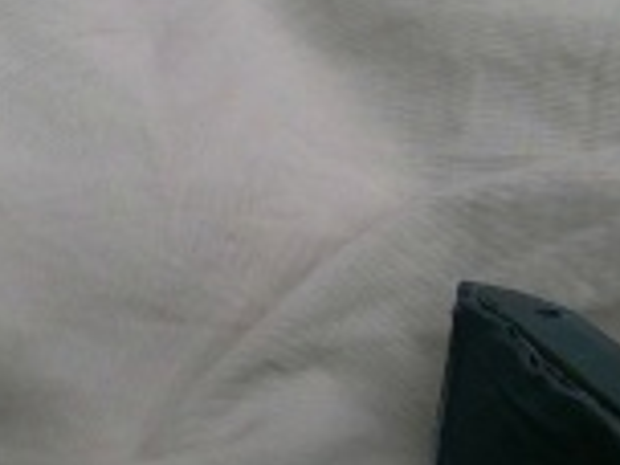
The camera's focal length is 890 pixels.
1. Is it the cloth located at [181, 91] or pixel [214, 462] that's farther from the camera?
The cloth located at [181, 91].
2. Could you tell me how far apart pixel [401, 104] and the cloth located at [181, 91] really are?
0.034 m.
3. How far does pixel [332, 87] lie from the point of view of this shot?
0.144 m.
